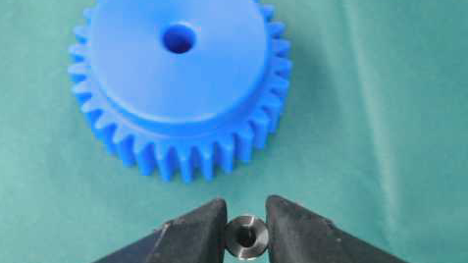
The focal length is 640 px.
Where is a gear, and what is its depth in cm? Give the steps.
Pixel: (180, 72)
Endpoints: (88, 123), (273, 21)
Size in the image = sqrt((273 - 88)^2 + (123 - 21)^2) = 211 px
Actual size ≈ 6.8 cm
Distance = focal length * actual size / size in the image = 640 * 6.8 / 211 = 20.6 cm
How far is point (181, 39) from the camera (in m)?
0.203
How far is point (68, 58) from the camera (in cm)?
23.5
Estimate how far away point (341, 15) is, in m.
0.242
